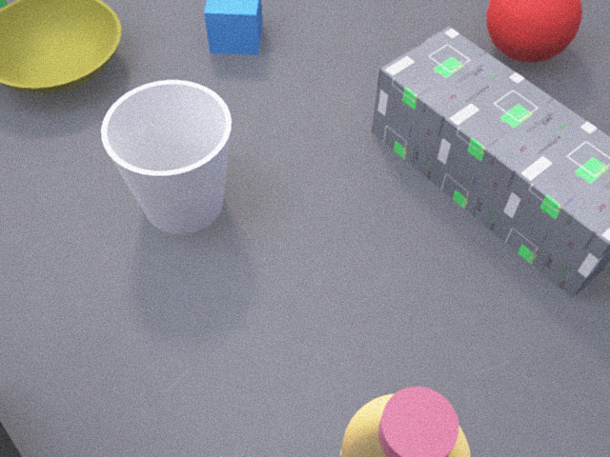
<question>How far away from the viewer does the box at <501, 153> sit? (in cm) Leave out the unit.</question>
<answer>43.9</answer>
<question>Let me know the depth of the cube at <233, 26>. (in cm) Leave out the unit.</question>
<answer>56.2</answer>
<question>which is nearer, pixel <446, 431> or the bowl at <55, 43></question>
<answer>pixel <446, 431></answer>
<question>Report the depth value at the cup at <172, 142>. (in cm) Leave out the unit.</question>
<answer>48.7</answer>
<question>Which is the closer of the two, pixel <208, 36> or pixel <536, 147>?</question>
<answer>pixel <536, 147></answer>
